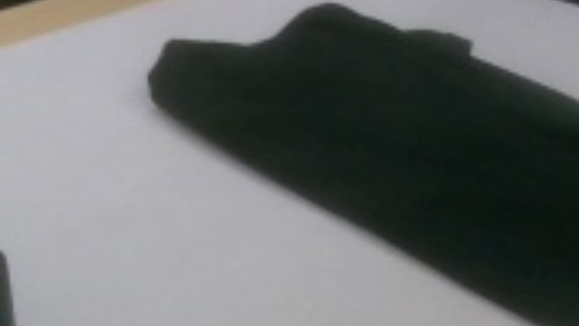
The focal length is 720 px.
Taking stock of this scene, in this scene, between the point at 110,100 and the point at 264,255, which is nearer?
the point at 264,255

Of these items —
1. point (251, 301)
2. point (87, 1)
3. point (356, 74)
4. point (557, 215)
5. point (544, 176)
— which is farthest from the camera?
point (87, 1)

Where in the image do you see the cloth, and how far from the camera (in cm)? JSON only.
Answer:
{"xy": [468, 169], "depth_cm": 34.7}

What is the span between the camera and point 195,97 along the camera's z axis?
0.380m

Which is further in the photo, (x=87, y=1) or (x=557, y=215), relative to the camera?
(x=87, y=1)

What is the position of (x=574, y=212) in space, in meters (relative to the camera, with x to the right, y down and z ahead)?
(0.129, 0.023, 0.325)

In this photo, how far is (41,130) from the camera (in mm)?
371

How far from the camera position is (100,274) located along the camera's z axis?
0.924 feet

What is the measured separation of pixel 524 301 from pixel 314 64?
195 millimetres

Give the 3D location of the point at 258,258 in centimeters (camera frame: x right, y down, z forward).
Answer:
(-1.3, 4.0, 29.7)

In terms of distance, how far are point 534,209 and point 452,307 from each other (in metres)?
0.077

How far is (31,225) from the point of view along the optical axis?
30.6 cm

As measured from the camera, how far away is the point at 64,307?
10.44 inches

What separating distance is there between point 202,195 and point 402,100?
0.131 meters

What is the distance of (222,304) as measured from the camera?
0.894 ft

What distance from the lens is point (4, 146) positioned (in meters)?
0.357

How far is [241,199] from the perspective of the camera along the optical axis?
1.090ft

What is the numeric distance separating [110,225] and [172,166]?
0.177 ft
